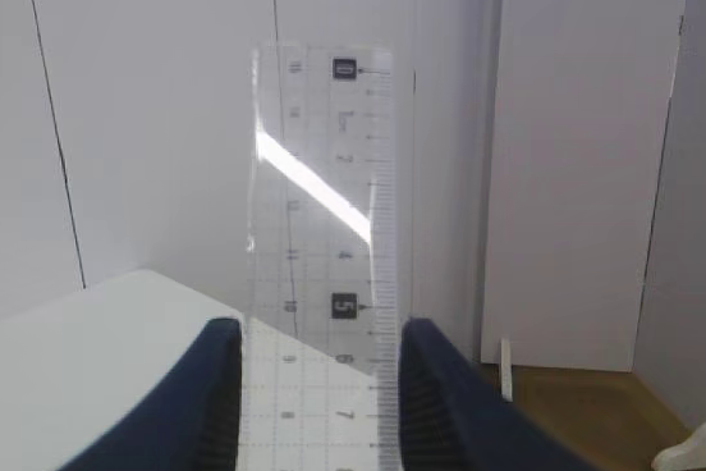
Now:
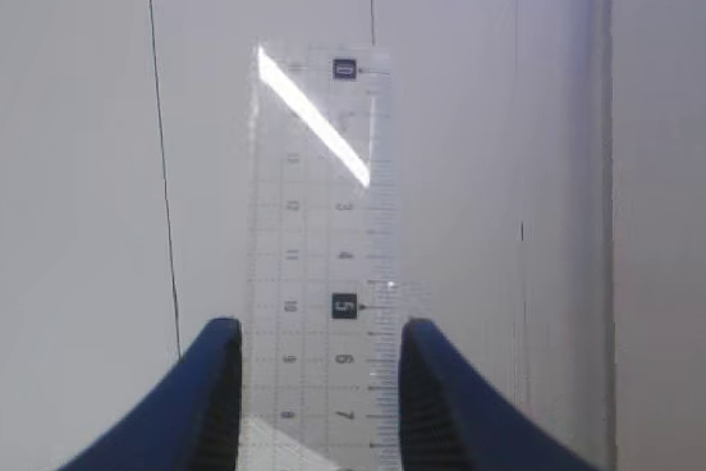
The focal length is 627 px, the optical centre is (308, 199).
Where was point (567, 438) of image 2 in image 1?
[444, 268]
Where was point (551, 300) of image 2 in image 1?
[438, 145]
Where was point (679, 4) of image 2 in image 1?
out of view
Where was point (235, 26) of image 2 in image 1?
out of view
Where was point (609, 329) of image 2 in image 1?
[486, 170]
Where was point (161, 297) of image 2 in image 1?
[47, 155]
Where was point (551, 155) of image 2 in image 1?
[446, 1]
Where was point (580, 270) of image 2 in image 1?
[464, 117]
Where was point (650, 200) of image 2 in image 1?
[533, 47]
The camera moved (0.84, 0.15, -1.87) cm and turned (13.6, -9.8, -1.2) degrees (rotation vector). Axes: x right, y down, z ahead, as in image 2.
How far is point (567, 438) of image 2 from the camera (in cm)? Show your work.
Same point in image 1: (444, 268)
Lens distortion: small
Corrected for the turn = (444, 268) rotated by (-13.6, 9.8, 1.2) degrees = (571, 439)
Parallax in x = 571 - 567 = 4 px, too small to triangulate
Depth by eye: about 152.0 cm
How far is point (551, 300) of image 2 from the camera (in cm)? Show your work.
Same point in image 1: (438, 145)
Lens distortion: small
Corrected for the turn = (438, 145) rotated by (-13.6, 9.8, 1.2) degrees = (557, 300)
Parallax in x = 557 - 551 = 6 px, too small to triangulate
Depth by eye: about 146.2 cm
